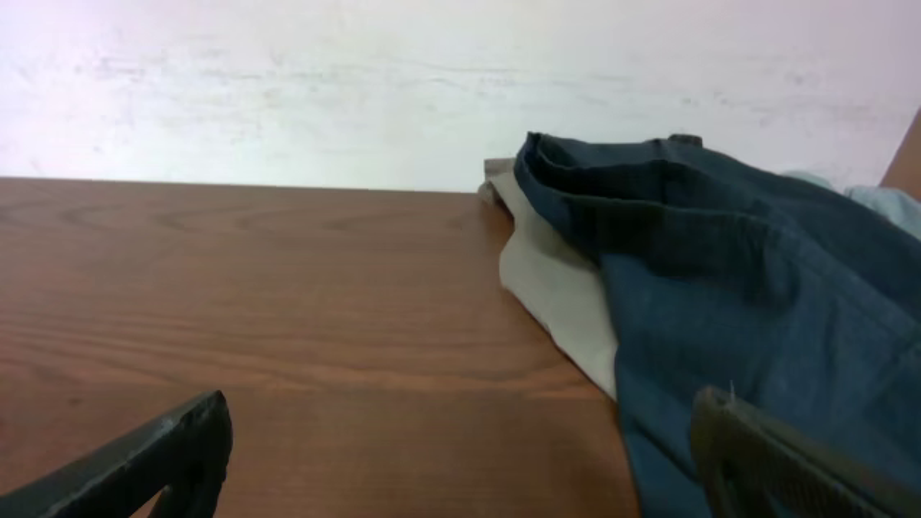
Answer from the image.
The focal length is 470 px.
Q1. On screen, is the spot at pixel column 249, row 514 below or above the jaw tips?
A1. below

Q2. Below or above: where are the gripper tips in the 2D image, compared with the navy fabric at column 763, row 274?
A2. below

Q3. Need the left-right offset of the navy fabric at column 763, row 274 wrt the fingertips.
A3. right: 156 mm

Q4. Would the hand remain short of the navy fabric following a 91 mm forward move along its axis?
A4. yes

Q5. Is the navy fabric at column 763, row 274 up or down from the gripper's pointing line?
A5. down

